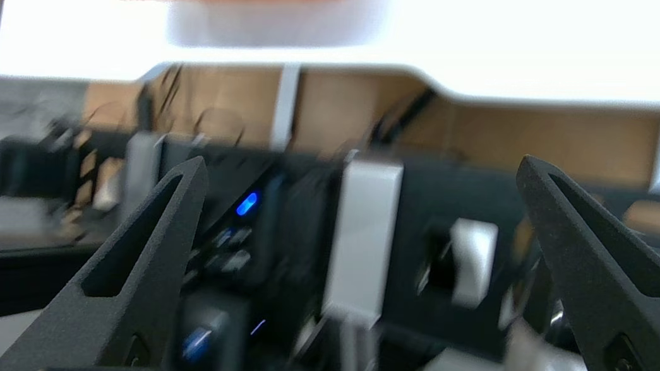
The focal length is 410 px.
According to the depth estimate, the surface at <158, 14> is 0.505 m from the camera.
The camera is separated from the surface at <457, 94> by 0.323 m.
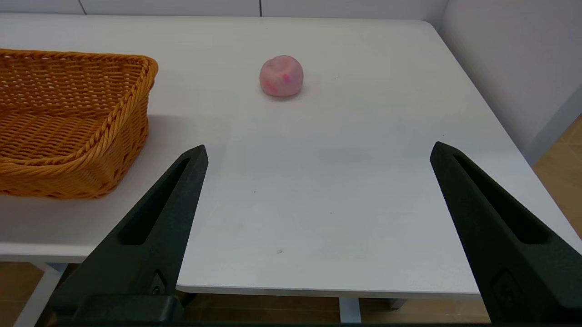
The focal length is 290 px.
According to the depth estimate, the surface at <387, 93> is 0.413 m from the camera.
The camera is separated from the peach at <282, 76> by 0.389 m.
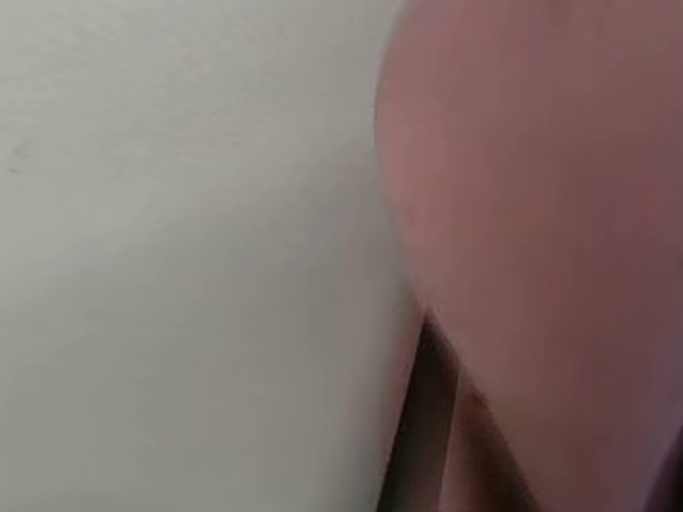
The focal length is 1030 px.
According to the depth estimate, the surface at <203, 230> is 0.147 m from the camera.
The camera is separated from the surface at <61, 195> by 0.150 m.
